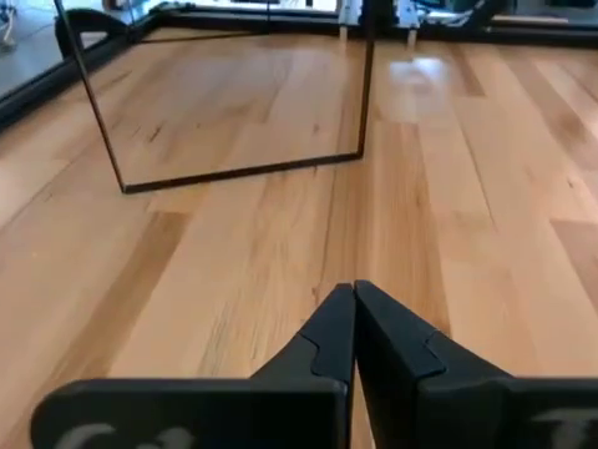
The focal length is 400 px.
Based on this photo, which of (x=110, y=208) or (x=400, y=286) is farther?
(x=110, y=208)

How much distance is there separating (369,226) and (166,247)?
14.1 cm

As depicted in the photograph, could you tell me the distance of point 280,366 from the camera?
0.205 feet

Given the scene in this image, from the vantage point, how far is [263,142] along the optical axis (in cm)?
38.2

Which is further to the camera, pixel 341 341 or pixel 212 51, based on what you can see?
pixel 212 51

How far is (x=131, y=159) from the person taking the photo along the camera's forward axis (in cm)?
35.9

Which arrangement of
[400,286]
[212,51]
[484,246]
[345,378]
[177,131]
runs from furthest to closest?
1. [212,51]
2. [177,131]
3. [484,246]
4. [400,286]
5. [345,378]

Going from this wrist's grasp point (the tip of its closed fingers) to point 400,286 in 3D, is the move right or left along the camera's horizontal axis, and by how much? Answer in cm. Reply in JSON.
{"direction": "right", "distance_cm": 4.8}

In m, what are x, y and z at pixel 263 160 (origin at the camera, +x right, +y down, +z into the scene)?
(-0.031, -0.056, 0.358)

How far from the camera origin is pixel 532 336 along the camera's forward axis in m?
0.22

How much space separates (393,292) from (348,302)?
161 millimetres

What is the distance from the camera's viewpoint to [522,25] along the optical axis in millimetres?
620

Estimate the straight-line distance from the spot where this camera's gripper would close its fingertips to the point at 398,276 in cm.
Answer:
15.2

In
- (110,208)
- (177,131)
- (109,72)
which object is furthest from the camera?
(109,72)

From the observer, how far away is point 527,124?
0.41m

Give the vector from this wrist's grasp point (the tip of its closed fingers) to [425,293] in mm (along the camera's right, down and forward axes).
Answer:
(63, 22, 133)

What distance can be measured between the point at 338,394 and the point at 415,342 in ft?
0.12

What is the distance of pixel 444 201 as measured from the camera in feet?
1.02

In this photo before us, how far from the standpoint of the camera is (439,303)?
0.773 feet

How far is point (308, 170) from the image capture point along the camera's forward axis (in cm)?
34.6

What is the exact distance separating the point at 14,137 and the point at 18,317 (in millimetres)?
235

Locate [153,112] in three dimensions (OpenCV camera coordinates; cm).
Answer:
(-15.2, -11.7, 42.9)

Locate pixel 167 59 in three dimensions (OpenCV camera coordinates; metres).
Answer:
(-0.177, -0.223, 0.553)

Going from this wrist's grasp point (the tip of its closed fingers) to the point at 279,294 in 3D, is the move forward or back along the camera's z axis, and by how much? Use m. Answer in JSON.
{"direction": "forward", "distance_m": 0.133}

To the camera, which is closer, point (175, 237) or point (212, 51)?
point (175, 237)

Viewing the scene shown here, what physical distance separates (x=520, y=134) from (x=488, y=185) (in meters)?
0.11

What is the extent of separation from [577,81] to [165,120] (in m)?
0.51
